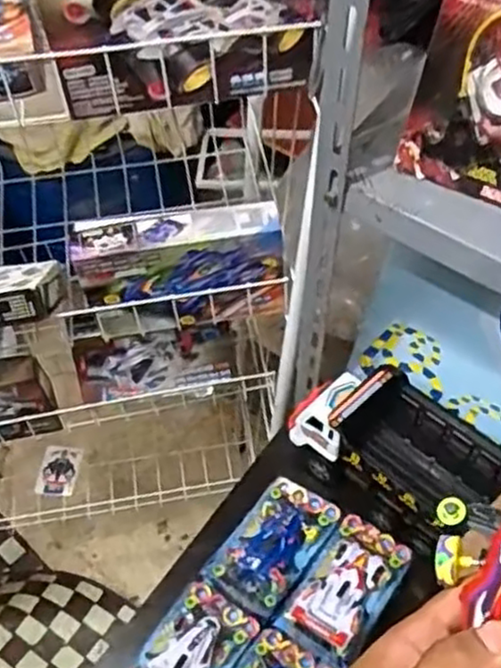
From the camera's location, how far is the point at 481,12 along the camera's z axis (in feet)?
2.05

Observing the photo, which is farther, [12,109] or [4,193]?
[4,193]

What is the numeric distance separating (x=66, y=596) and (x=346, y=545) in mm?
957

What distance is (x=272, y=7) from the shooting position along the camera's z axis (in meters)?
0.66

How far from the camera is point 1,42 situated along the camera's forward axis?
720 mm

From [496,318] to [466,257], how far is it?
0.878 feet

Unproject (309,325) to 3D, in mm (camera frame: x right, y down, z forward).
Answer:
(76, -4, 901)

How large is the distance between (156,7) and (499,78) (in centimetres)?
29.1

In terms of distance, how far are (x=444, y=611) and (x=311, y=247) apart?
1.793 ft

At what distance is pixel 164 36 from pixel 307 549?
565 millimetres

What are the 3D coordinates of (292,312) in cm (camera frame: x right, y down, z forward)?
(5.5, -1.9, 90.7)

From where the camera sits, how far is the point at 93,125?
1869 millimetres

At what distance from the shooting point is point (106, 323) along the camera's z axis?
0.89 metres

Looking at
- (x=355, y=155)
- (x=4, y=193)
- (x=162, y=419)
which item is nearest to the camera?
(x=355, y=155)

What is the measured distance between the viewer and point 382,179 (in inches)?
27.57

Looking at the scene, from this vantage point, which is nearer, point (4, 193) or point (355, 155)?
point (355, 155)

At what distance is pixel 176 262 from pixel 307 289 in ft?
0.51

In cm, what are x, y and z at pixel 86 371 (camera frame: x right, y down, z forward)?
(-23.7, 6.3, 105.6)

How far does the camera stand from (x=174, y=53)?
68.0 cm

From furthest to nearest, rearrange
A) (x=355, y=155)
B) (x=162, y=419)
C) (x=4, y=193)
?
(x=162, y=419), (x=4, y=193), (x=355, y=155)

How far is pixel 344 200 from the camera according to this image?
714 millimetres

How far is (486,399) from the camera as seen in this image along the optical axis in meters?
0.96
